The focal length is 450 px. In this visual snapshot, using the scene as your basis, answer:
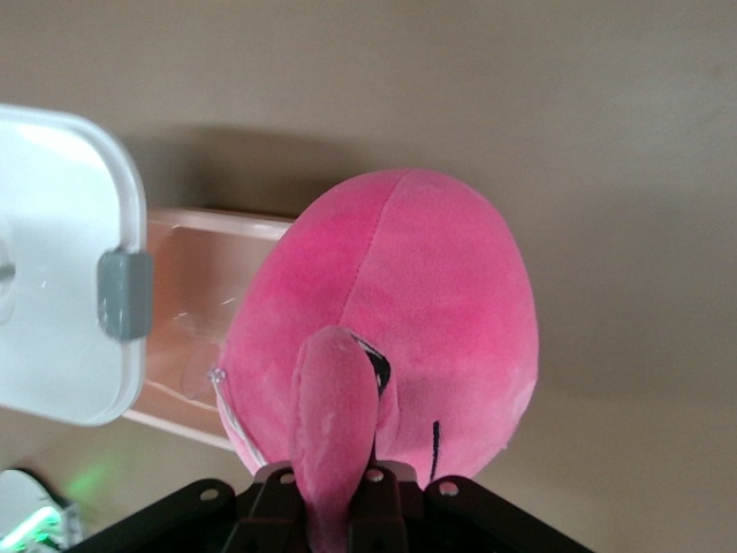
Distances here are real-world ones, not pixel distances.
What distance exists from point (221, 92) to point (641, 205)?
17.66 inches

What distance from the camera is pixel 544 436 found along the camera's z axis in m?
0.500

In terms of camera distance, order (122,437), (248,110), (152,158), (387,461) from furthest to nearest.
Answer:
1. (122,437)
2. (152,158)
3. (248,110)
4. (387,461)

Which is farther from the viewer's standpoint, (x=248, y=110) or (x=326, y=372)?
(x=248, y=110)

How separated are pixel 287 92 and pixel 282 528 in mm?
463

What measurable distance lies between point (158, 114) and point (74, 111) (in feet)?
0.433

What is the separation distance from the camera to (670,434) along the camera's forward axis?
1.496 feet

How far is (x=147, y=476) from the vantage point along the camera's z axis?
0.736 m

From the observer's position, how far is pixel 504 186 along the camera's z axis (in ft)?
1.428

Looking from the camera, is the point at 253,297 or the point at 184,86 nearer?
the point at 253,297

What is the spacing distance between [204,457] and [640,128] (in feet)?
2.304

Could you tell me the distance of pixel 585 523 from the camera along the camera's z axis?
0.516 m

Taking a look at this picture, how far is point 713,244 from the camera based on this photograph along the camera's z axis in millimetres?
395

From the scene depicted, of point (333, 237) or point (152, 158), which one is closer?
point (333, 237)

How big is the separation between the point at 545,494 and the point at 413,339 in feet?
1.515

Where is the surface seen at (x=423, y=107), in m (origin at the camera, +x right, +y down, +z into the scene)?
(0.051, -0.168, 0.437)

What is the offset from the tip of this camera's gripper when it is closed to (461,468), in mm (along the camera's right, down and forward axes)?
(47, 16, 14)

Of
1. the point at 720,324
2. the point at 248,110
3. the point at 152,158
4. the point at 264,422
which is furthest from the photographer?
the point at 152,158

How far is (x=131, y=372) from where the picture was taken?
1.284ft

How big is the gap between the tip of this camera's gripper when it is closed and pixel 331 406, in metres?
0.047

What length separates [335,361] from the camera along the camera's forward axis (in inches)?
5.27

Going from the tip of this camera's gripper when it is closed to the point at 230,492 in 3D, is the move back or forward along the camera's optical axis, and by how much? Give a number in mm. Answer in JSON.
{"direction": "back", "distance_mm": 53}

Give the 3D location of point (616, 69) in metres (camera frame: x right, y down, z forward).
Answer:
(0.211, -0.180, 0.380)

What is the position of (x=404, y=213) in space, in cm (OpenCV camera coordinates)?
(1.5, -2.9, 19.9)

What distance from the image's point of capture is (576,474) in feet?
1.643

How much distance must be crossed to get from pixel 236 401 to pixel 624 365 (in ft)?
1.377

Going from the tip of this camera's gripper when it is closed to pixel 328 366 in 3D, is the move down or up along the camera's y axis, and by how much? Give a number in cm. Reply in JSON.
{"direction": "up", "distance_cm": 3.4}
